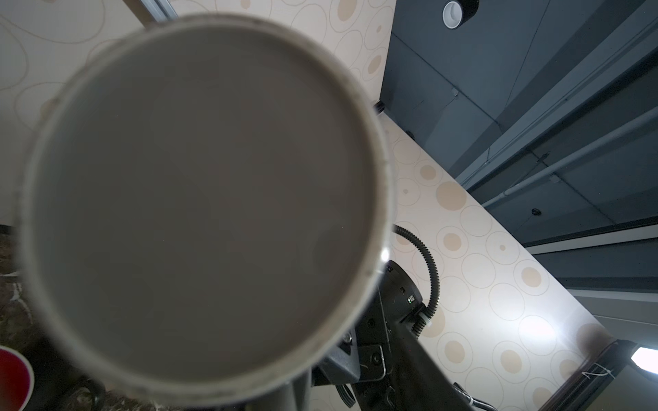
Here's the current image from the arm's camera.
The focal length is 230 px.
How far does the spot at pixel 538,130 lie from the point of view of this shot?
about 210.5 cm
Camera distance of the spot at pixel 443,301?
about 74.0 cm
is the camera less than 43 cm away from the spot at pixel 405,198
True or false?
false
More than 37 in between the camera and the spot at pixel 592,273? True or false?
true
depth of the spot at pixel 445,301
about 74.0 cm
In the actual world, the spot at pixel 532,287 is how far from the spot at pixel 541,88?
about 227.2 cm
